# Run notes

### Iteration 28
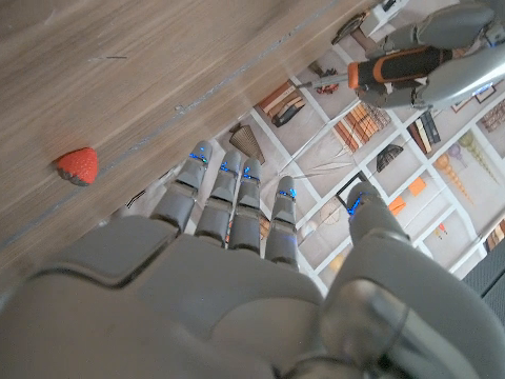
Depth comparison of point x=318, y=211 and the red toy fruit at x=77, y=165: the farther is point x=318, y=211.

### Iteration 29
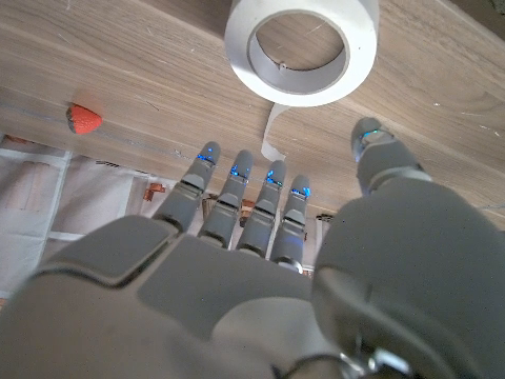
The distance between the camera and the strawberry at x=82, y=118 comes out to 411 millimeters.
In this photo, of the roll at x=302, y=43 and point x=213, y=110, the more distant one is point x=213, y=110.

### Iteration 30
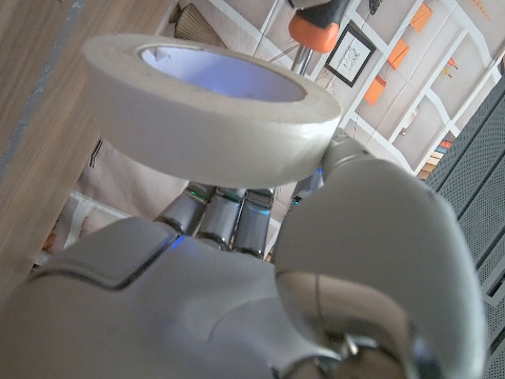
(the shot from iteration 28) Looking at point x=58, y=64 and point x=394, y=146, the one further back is point x=394, y=146.

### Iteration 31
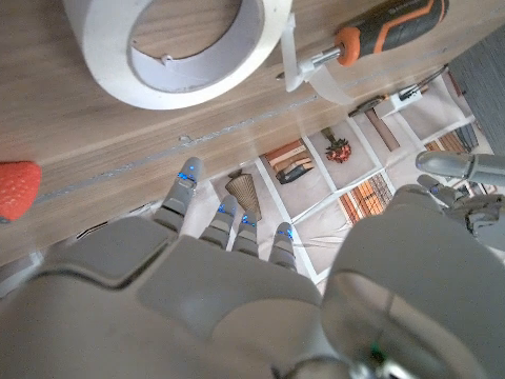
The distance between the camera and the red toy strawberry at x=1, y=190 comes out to 183 millimeters.
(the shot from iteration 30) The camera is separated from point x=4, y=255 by 419 millimeters.
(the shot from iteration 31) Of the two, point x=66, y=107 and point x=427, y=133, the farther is point x=427, y=133.
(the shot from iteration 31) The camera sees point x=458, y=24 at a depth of 327 millimeters.
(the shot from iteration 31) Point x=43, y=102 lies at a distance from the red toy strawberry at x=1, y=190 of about 75 millimeters.
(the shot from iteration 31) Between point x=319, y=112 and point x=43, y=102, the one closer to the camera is point x=43, y=102.
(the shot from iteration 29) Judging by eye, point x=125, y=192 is 748 millimeters from the camera.
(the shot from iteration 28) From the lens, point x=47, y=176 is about 321 millimeters away.
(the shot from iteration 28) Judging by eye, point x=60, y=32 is 185 millimeters from the camera.
